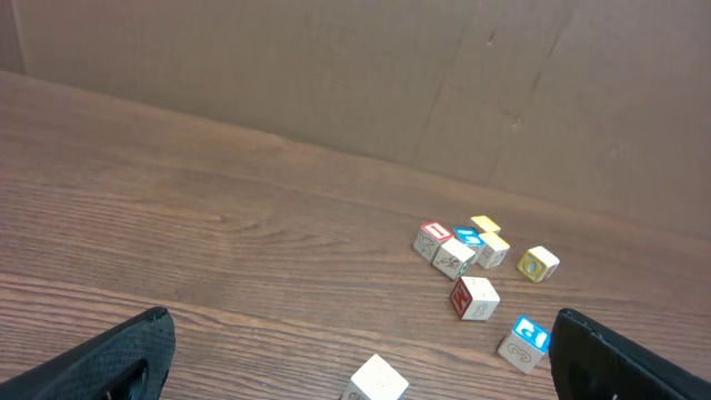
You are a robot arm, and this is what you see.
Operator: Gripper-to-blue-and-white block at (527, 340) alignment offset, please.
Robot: 5.7 in right, 6.6 in down.
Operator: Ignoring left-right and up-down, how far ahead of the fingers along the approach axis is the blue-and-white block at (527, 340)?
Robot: 5.9 in.
